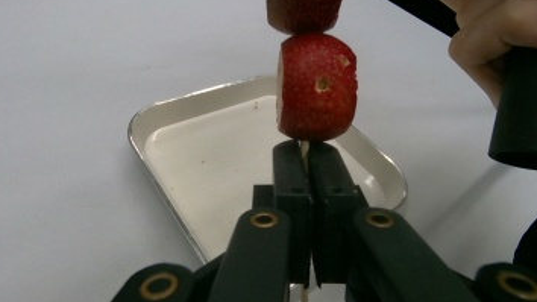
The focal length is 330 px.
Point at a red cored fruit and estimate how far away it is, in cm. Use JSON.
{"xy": [316, 69], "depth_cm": 8.9}
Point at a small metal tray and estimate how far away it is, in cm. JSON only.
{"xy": [205, 135], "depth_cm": 23.8}
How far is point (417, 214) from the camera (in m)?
0.23
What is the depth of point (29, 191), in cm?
18.4
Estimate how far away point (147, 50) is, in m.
0.30
